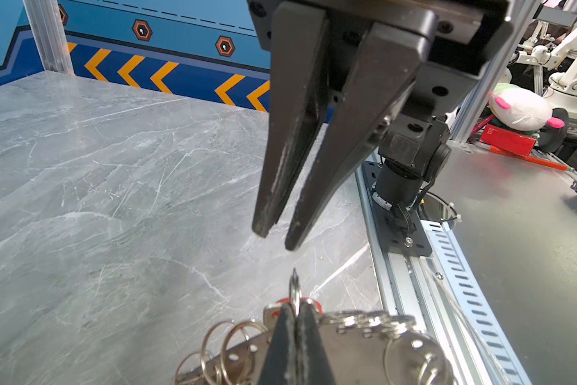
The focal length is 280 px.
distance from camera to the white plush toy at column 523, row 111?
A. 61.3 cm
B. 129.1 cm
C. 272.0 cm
A
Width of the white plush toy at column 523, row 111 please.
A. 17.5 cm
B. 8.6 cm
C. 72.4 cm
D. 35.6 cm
B
